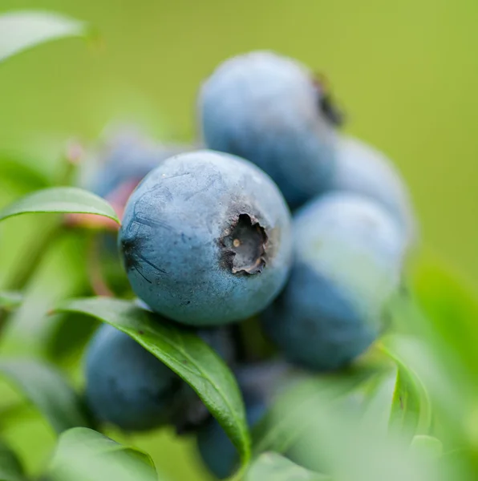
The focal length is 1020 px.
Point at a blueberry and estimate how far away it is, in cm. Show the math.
Location: (338, 280)
Edges: (307, 367), (366, 199)
Apparent size = √((366 - 307)² + (367 - 199)²) = 178 px
Actual size ≈ 1.7 cm
Distance from the camera = focal length × actual size / apparent size = 1020 × 1.7 / 178 = 9.7 cm
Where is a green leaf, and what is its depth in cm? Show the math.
Location: (177, 360)
Edges: (92, 297), (249, 442)
Apparent size = √((249 - 92)² + (442 - 297)²) = 214 px
Actual size ≈ 1.7 cm
Distance from the camera = focal length × actual size / apparent size = 1020 × 1.7 / 214 = 8.1 cm
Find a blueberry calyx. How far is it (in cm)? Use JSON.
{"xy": [245, 246], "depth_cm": 8.5}
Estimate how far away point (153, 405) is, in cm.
9.2
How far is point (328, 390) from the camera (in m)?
0.094
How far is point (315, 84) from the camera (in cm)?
10.5
